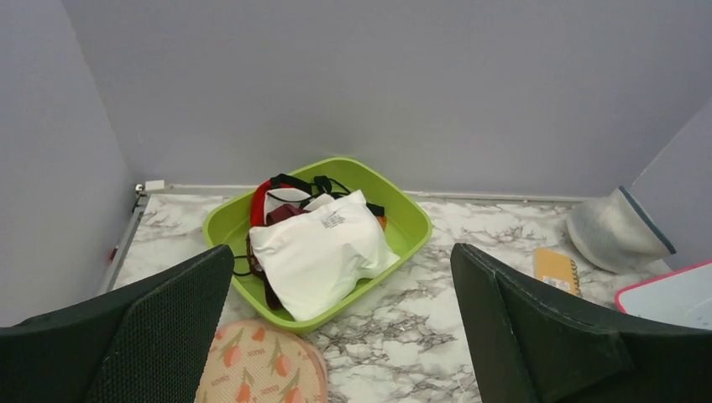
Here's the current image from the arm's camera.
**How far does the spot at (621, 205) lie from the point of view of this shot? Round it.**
Roughly 72 cm

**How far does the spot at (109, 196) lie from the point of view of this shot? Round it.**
Roughly 65 cm

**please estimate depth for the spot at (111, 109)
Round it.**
Roughly 64 cm

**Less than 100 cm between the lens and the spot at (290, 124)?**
Yes

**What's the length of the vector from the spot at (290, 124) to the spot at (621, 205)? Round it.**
Roughly 68 cm

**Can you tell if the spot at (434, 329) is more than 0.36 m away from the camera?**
Yes

